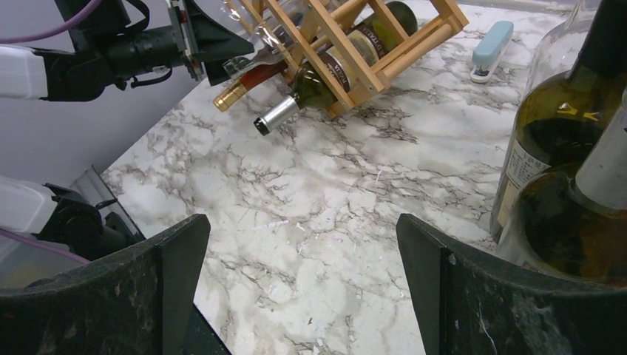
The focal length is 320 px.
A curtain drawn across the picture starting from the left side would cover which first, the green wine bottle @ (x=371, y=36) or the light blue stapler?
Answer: The green wine bottle
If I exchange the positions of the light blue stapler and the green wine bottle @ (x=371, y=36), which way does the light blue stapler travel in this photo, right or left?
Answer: Left
